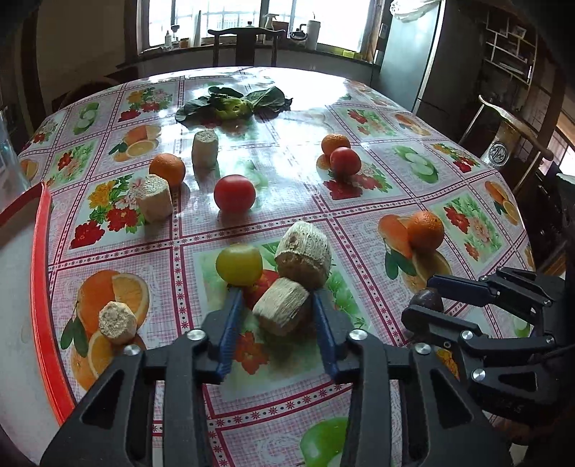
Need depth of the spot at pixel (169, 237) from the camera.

15.2cm.

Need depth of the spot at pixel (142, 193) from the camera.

13.9cm.

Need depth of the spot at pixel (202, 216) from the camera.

16.8cm.

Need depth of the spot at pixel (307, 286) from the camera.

12.1cm.

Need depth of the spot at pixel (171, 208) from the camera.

16.1cm.

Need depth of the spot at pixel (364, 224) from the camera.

18.1cm.

